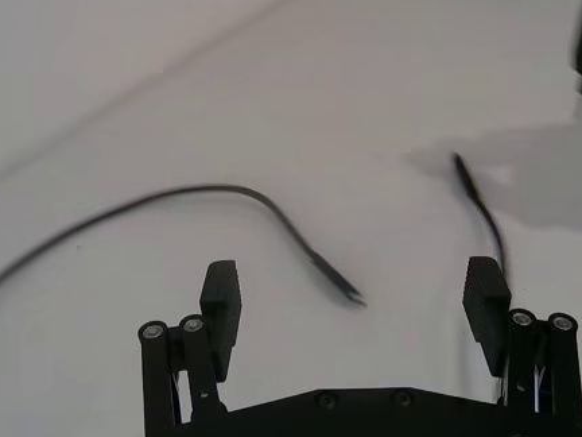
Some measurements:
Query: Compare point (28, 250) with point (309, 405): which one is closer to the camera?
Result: point (309, 405)
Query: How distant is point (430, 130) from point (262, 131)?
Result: around 13.2 cm
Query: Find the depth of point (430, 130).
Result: around 38.3 cm
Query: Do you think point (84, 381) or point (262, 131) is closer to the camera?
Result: point (84, 381)
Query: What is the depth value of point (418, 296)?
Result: around 27.8 cm
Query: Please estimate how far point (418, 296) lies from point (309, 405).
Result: around 17.9 cm
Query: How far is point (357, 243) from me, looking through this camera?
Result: around 31.5 cm
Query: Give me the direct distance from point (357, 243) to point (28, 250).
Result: around 22.8 cm
